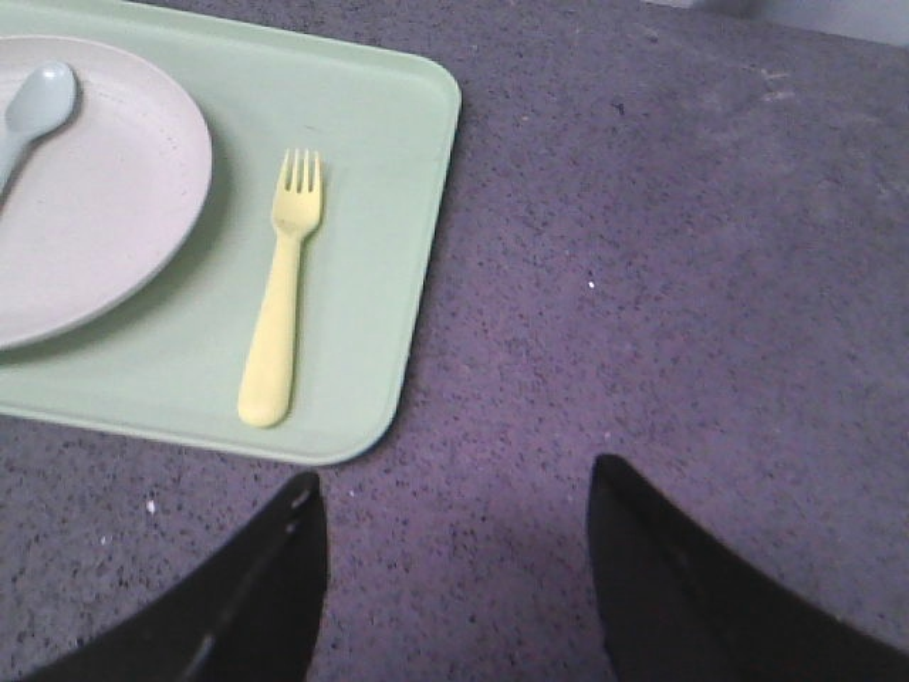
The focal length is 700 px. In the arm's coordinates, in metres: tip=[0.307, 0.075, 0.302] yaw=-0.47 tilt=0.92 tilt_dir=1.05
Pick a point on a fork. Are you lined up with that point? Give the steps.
Fork: at (263, 404)
Where the gripper would land if lowered vertically: (444, 660)
Gap right in the picture: about -0.080 m
Gap up in the picture: about 0.103 m
Picture right, in the arm's axes = (cos(yaw), sin(yaw)) = (cos(-0.47), sin(-0.47)) = (0.892, -0.453)
Picture up, in the arm's axes = (-sin(yaw), cos(yaw)) = (0.453, 0.892)
Move = gap right * picture right + gap up * picture up = -0.080 * (0.892, -0.453) + 0.103 * (0.453, 0.892) = (-0.025, 0.128) m
Goal = tip + move = (0.307, 0.075) + (-0.025, 0.128) = (0.282, 0.203) m
Length of the move = sqrt((-0.025)^2 + 0.128^2) = 0.130 m
Lined up (within 0.02 m)? 0.130 >= 0.02, so no
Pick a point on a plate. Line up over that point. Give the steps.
Plate: at (105, 199)
Where the gripper would land if lowered vertically: (444, 660)
Gap right in the picture: about -0.175 m
Gap up in the picture: about 0.219 m
Picture right, in the arm's axes = (cos(yaw), sin(yaw)) = (cos(-0.47), sin(-0.47)) = (0.892, -0.453)
Picture up, in the arm's axes = (-sin(yaw), cos(yaw)) = (0.453, 0.892)
Move = gap right * picture right + gap up * picture up = -0.175 * (0.892, -0.453) + 0.219 * (0.453, 0.892) = (-0.057, 0.275) m
Goal = tip + move = (0.307, 0.075) + (-0.057, 0.275) = (0.250, 0.350) m
Length of the move = sqrt((-0.057)^2 + 0.275^2) = 0.281 m
Lined up already (within 0.02 m)? 0.281 >= 0.02, so no
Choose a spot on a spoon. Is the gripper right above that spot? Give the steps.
Spoon: at (43, 105)
Where the gripper would land if lowered vertically: (444, 660)
Gap right in the picture: about -0.216 m
Gap up in the picture: about 0.273 m
Picture right, in the arm's axes = (cos(yaw), sin(yaw)) = (cos(-0.47), sin(-0.47)) = (0.892, -0.453)
Picture up, in the arm's axes = (-sin(yaw), cos(yaw)) = (0.453, 0.892)
Move = gap right * picture right + gap up * picture up = -0.216 * (0.892, -0.453) + 0.273 * (0.453, 0.892) = (-0.069, 0.341) m
Goal = tip + move = (0.307, 0.075) + (-0.069, 0.341) = (0.238, 0.416) m
Length of the move = sqrt((-0.069)^2 + 0.341^2) = 0.348 m
Lined up (within 0.02 m)? 0.348 >= 0.02, so no
